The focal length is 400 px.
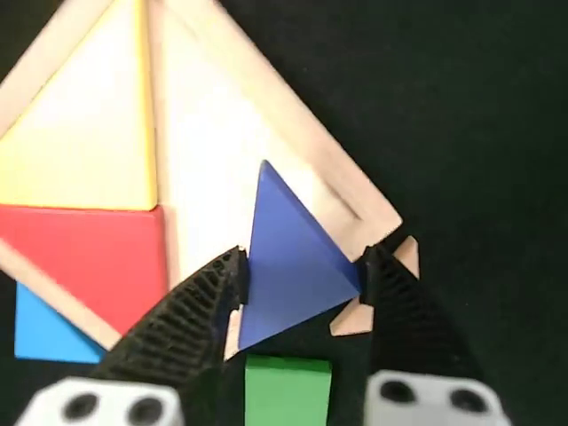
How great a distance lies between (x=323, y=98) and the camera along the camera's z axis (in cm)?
13.9

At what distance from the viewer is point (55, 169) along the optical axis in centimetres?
14.2

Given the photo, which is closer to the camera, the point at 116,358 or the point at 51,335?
the point at 116,358

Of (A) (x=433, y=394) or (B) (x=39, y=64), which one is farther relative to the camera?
(B) (x=39, y=64)

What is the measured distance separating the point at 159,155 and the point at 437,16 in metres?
0.104

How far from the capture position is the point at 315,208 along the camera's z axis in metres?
0.150

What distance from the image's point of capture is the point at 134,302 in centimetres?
15.7

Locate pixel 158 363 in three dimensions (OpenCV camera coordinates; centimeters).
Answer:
(-2.5, 3.3, 8.4)

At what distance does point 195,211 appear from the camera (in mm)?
152

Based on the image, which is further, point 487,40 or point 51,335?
point 51,335

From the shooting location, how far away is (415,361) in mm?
83

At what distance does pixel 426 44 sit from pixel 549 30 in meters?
0.040

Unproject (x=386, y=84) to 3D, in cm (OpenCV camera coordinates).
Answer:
(3.7, -4.2, 13.7)

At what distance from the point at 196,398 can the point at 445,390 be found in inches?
1.90

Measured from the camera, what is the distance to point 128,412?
0.072 m

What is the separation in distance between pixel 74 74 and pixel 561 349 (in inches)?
8.79

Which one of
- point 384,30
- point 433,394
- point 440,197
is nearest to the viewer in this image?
point 433,394

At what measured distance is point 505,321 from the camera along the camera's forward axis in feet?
0.564

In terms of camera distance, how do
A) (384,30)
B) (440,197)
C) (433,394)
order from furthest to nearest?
(440,197) → (384,30) → (433,394)

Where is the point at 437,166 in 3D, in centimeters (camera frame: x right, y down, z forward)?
(5.8, -1.5, 14.7)

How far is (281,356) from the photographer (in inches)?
6.95

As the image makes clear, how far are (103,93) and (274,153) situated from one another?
0.060 m
